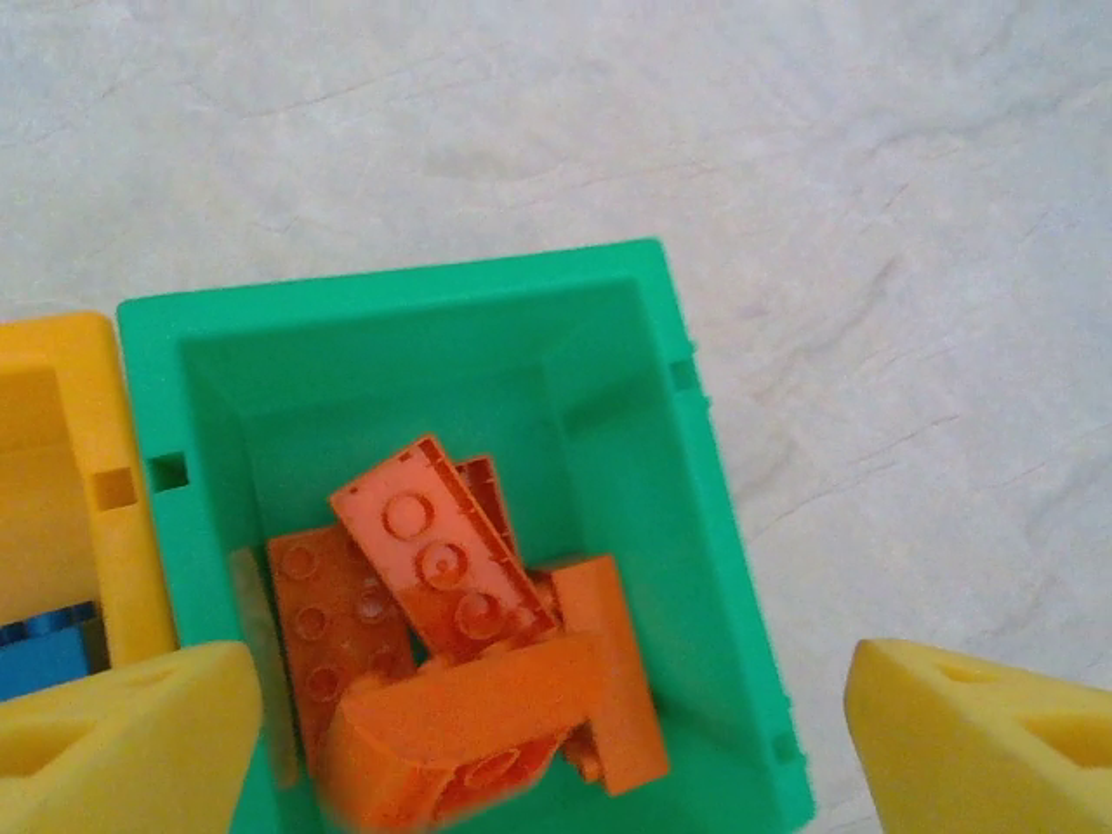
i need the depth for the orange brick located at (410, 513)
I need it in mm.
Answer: It's 176 mm away.
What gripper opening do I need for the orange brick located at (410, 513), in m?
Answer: I'd put it at 0.030 m.
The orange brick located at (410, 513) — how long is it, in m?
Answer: I make the orange brick located at (410, 513) about 0.055 m.
